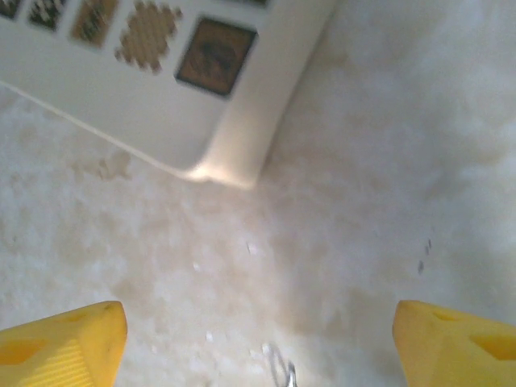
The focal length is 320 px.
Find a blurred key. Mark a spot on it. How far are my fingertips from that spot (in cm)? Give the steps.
Where the fingertips would meet: at (260, 316), depth ≈ 9.3 cm
Blurred key: at (282, 372), depth ≈ 22.4 cm
Ahead = object depth − fingertip depth = 22.4 − 9.3 = 13.1 cm
Right of the fingertips ≈ 1.7 cm
Down from the fingertips ≈ 8.9 cm
Distance = √(ahead² + right² + down²) = √(13.1² + 1.7² + 8.9²) = 15.9 cm
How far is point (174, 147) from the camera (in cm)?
17.4
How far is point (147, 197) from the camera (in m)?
0.28
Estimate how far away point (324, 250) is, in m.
0.22
